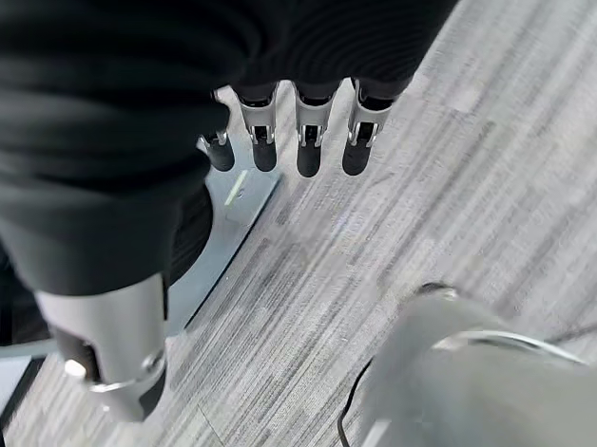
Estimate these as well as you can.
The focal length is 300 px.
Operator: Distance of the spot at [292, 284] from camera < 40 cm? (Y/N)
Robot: N.
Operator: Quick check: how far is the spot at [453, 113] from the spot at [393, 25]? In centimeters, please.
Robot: Approx. 63.9 cm.
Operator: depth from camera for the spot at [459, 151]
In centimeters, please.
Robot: Approx. 60.3 cm.
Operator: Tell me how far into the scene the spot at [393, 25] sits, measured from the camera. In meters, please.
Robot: Approx. 0.072 m.
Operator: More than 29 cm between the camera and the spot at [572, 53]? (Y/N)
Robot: Y.
